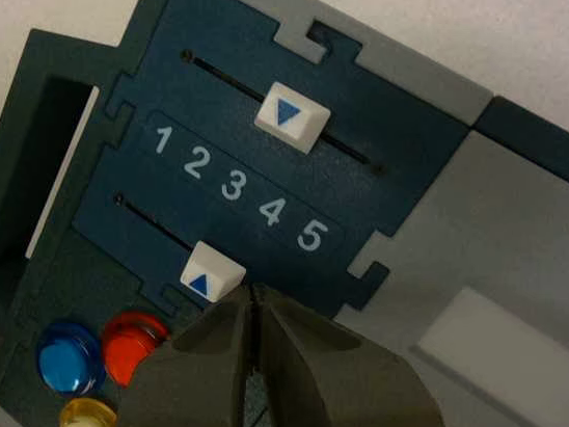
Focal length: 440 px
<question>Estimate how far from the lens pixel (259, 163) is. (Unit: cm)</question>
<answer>14.0 centimeters</answer>
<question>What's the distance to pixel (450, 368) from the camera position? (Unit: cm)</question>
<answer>13.8 centimeters</answer>
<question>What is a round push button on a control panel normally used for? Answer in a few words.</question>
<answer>Pressing to trigger an action</answer>
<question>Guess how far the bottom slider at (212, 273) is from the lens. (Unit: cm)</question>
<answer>13.5 centimeters</answer>
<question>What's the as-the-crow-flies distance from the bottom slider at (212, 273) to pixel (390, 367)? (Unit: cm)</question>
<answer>6.9 centimeters</answer>
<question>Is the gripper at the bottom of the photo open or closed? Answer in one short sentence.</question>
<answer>The gripper is closed, with its fingers together.</answer>
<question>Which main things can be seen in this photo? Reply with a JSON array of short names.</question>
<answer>["slider knobs", "printed number scale", "blue button", "red button", "yellow button", "dark blue panel", "grey panel", "gripper"]</answer>
